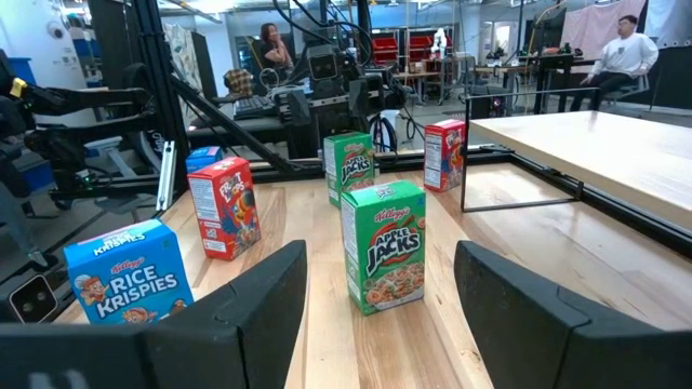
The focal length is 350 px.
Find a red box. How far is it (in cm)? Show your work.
Location: (222, 192)
Endpoints: (216, 162), (237, 255)
Size in the image = sqrt((237 - 216)^2 + (255 - 162)^2) = 95 px
Actual size: about 12.6 cm
Depth = focal length * actual size / size in the image = 350 * 12.6 / 95 = 46.4 cm
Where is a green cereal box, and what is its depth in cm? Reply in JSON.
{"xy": [383, 209], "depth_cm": 31.7}
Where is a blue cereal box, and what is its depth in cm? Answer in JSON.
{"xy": [125, 270], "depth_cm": 26.5}
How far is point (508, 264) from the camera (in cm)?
8.7
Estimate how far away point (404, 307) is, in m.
0.356
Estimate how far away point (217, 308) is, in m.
0.063
